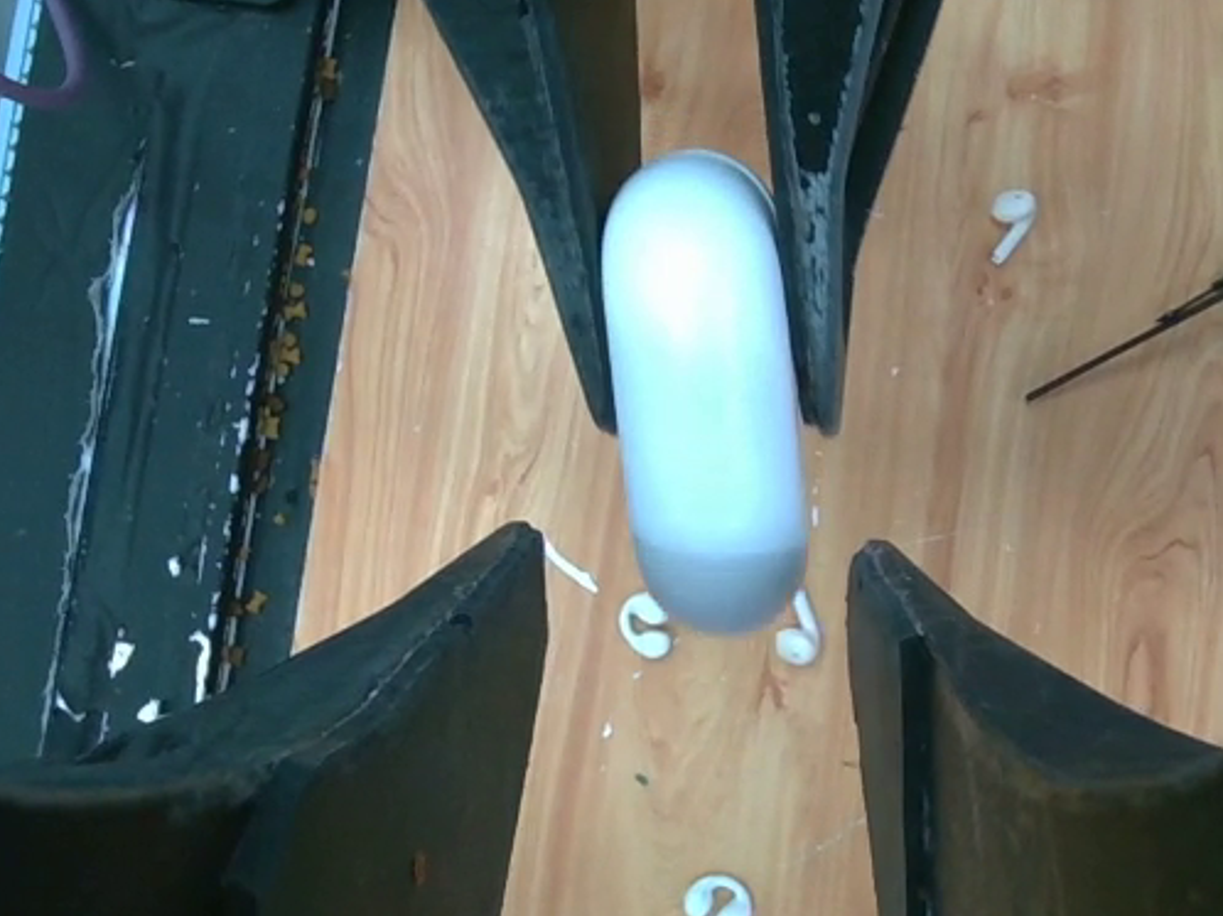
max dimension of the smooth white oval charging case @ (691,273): 6.3 cm
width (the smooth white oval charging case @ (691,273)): 2.3 cm
